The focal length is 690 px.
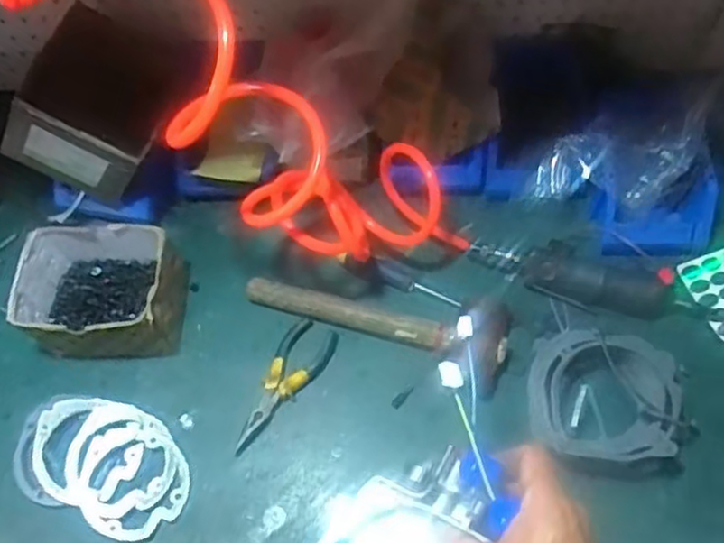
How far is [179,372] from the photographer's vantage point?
74.4 cm

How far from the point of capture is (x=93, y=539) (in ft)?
2.196

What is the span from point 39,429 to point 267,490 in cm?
23.5

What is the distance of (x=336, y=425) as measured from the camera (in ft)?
2.324

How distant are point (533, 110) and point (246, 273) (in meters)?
0.374

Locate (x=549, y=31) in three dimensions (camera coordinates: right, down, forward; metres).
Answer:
(0.214, -0.274, 0.784)

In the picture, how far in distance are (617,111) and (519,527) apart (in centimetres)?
50.6

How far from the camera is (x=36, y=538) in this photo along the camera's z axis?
678 millimetres

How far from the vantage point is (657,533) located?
649 mm

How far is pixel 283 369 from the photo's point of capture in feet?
2.364

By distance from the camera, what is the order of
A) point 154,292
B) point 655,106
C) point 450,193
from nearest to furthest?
point 154,292 → point 655,106 → point 450,193

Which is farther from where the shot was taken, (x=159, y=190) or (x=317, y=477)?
(x=159, y=190)

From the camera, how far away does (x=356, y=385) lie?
0.725 metres

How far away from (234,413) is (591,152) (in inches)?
18.24

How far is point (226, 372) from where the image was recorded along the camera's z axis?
73.7cm

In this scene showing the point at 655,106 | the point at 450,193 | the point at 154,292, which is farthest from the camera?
the point at 450,193

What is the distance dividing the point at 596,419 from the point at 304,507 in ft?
0.978

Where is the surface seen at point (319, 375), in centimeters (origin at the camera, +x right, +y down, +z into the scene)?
(-4.5, 11.0, 72.8)

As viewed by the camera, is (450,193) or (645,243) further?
(450,193)

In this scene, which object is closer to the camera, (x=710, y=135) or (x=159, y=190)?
(x=710, y=135)

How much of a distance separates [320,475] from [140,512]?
0.176 metres

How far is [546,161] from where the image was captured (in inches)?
28.61

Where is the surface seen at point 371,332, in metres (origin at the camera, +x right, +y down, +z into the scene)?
(0.010, 0.064, 0.720)
